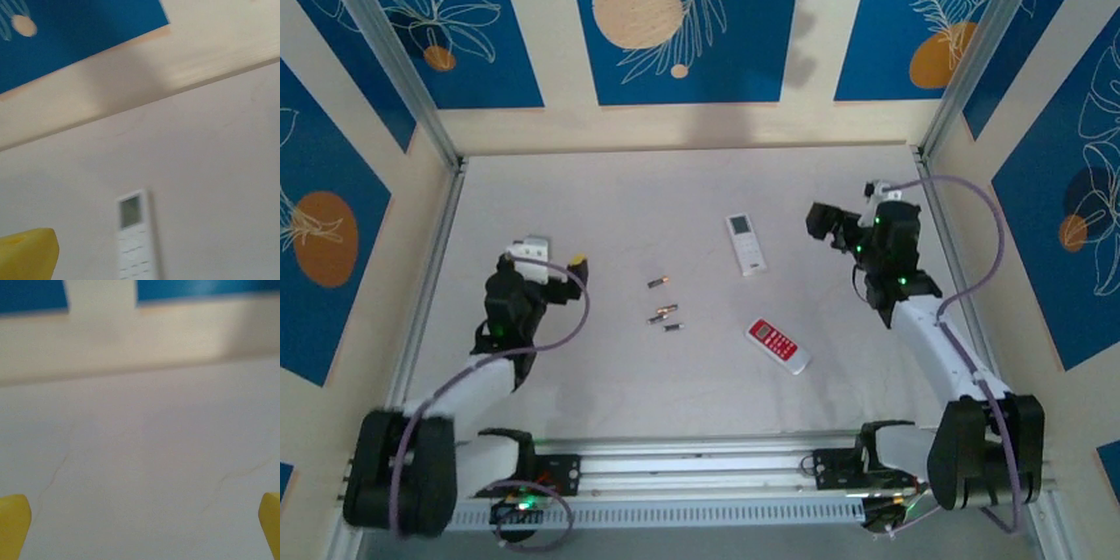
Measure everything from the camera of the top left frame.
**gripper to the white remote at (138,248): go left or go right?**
From what I can see, left.

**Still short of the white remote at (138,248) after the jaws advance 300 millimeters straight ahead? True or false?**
false

